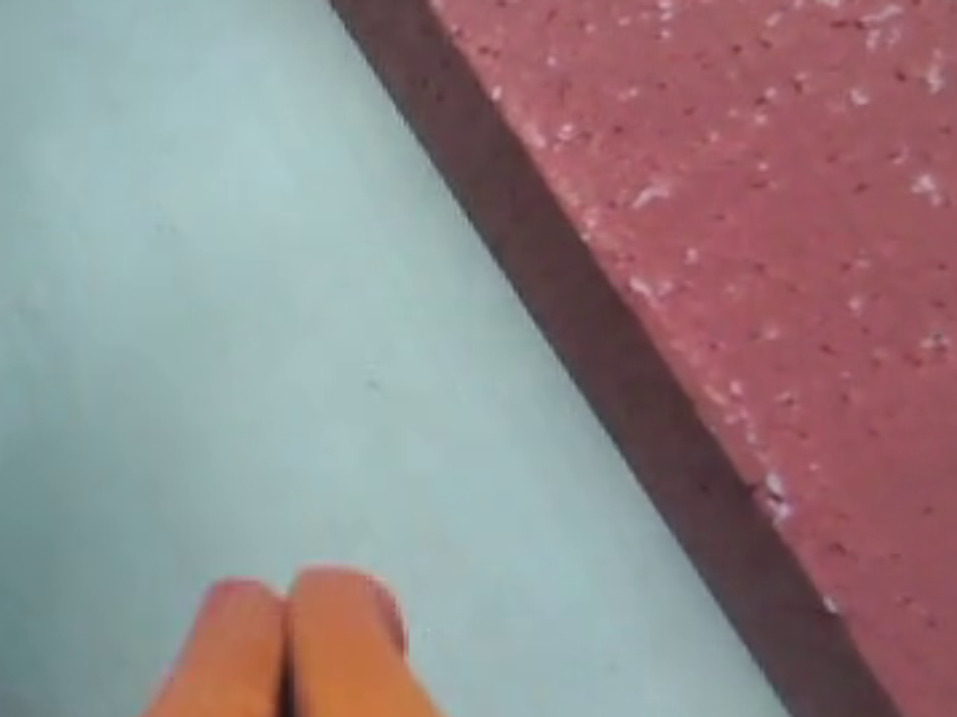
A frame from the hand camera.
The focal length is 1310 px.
Q: Is the large brick near (835,143) on the left or right of the gripper as seen in the photo?
A: Right
Q: what's the forward distance to the large brick near (835,143) from the fingertips along the gripper's axis
[meters] No need to be exact.
A: Approx. 0.07 meters
